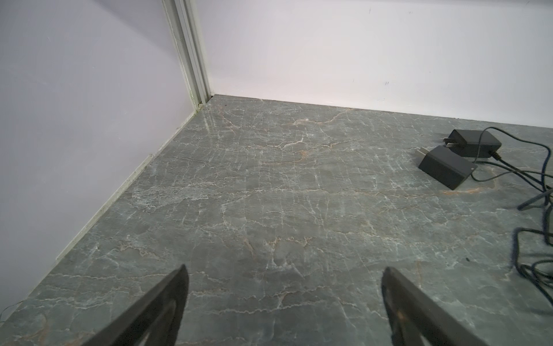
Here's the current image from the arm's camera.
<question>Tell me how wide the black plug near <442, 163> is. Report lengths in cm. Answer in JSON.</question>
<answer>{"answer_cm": 4.0}</answer>
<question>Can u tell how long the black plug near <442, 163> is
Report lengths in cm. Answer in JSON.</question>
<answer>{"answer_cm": 7.8}</answer>
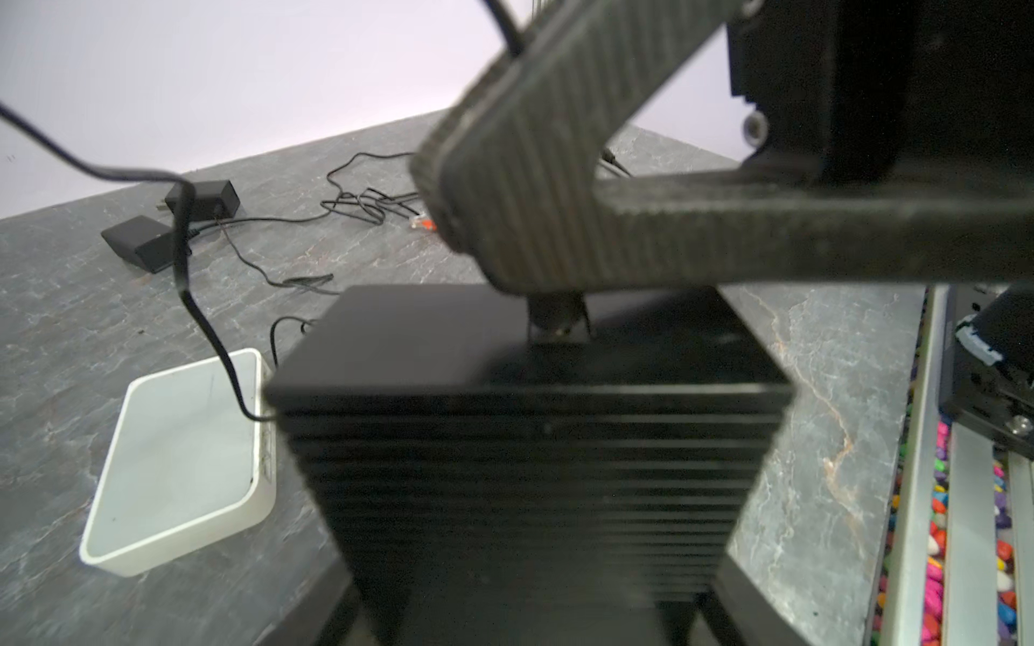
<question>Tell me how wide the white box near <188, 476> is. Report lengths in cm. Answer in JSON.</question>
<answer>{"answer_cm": 8.8}</answer>
